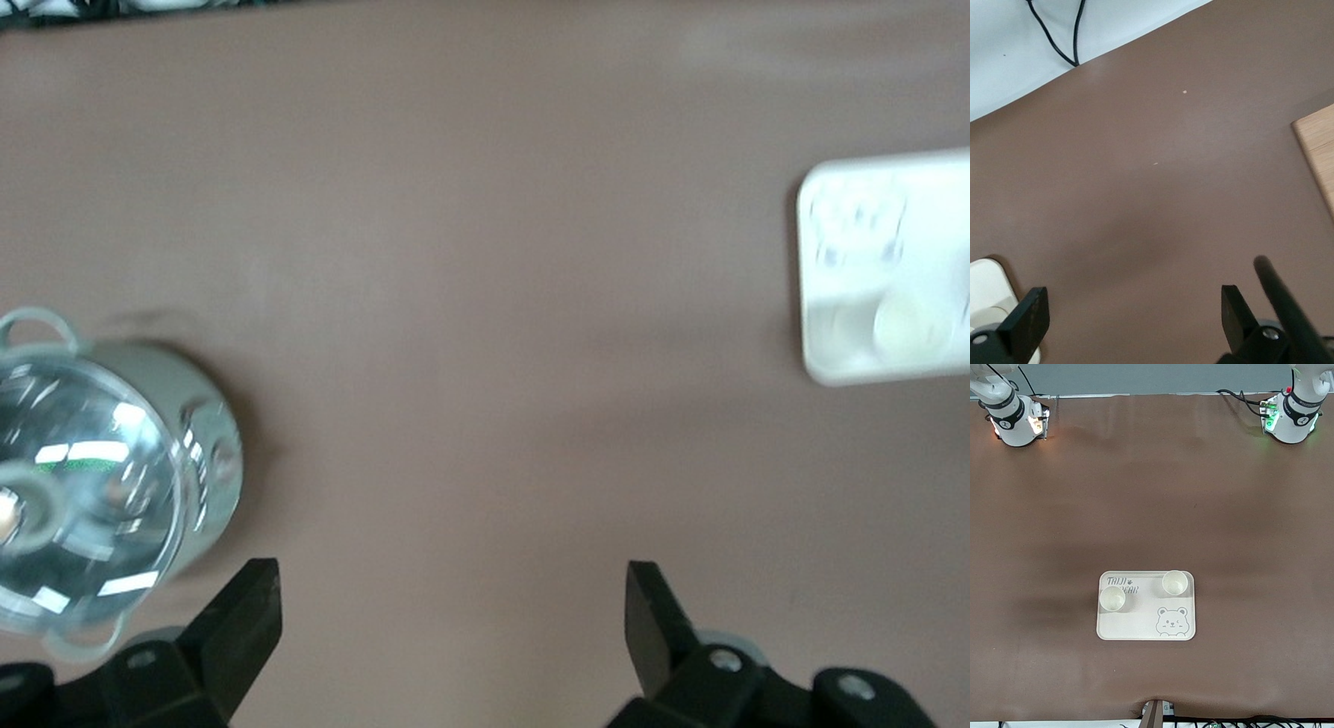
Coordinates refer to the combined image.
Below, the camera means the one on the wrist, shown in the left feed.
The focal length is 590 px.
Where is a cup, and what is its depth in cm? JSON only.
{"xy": [906, 321], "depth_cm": 62.7}
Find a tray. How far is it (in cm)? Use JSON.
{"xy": [849, 356], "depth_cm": 62.8}
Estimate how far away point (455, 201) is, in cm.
60.8
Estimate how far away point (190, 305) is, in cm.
61.1
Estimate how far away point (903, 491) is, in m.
0.65
